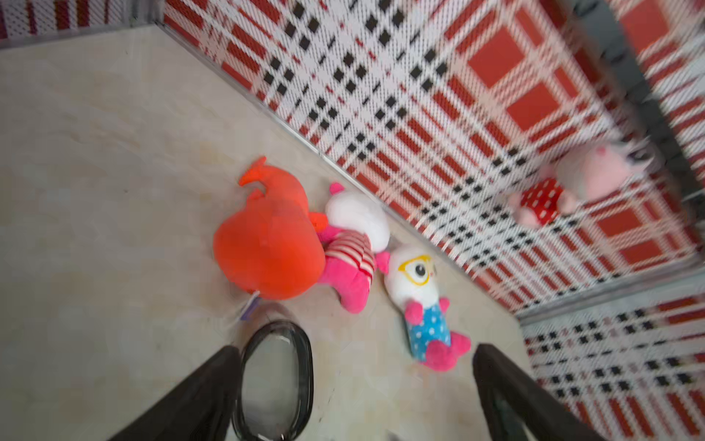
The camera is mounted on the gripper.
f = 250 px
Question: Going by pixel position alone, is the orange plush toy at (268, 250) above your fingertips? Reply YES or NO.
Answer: YES

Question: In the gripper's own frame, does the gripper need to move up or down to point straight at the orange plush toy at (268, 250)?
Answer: down

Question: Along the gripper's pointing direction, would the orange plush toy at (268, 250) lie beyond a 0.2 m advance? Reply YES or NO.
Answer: NO

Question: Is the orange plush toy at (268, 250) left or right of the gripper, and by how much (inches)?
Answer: left 3.5 in

